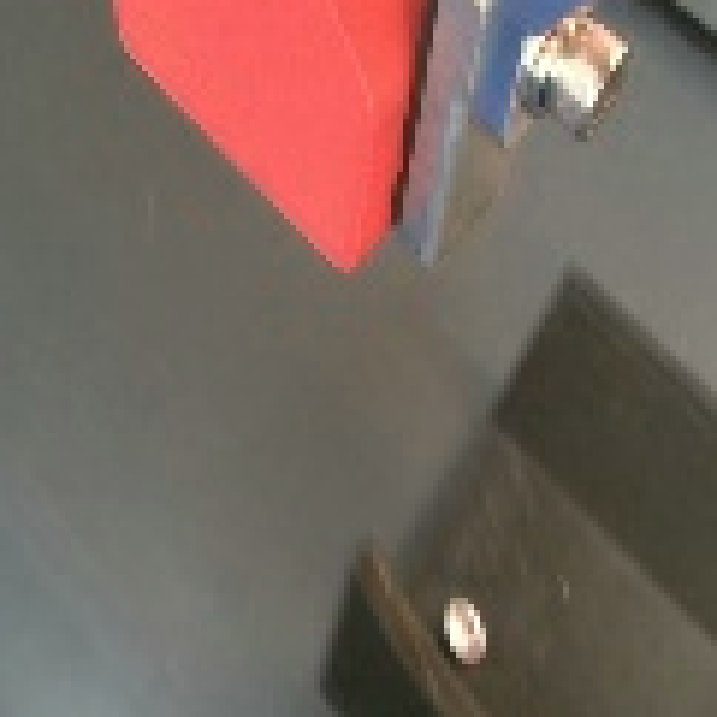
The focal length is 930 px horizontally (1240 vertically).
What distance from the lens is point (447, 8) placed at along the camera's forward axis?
112 mm

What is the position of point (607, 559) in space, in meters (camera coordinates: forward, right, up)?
(0.268, 0.067, -0.041)

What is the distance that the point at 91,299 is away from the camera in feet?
0.930

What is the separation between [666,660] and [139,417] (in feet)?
0.499

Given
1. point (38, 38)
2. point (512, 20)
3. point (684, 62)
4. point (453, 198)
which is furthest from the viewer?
point (684, 62)

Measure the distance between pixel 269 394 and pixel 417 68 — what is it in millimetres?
164

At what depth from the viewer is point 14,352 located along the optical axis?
274 mm

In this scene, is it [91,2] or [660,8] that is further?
[660,8]

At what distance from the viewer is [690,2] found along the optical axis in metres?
0.343

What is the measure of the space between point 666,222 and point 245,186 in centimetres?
14.0

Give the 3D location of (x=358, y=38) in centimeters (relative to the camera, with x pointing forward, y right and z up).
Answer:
(11.9, 0.0, 3.1)

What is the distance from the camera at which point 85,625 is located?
0.249 meters

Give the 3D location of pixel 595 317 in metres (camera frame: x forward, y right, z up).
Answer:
(0.262, 0.064, 0.009)

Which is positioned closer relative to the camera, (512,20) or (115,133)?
(512,20)

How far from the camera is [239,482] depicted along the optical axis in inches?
10.59

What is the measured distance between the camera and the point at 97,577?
25.3cm

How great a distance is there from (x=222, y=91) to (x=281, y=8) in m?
0.021

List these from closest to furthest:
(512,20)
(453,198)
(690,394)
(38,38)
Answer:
(512,20) → (453,198) → (690,394) → (38,38)

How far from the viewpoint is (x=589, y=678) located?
0.255 m

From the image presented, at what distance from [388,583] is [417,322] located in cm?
11.4

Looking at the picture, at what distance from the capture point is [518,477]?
0.897 feet

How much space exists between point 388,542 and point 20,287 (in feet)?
0.416
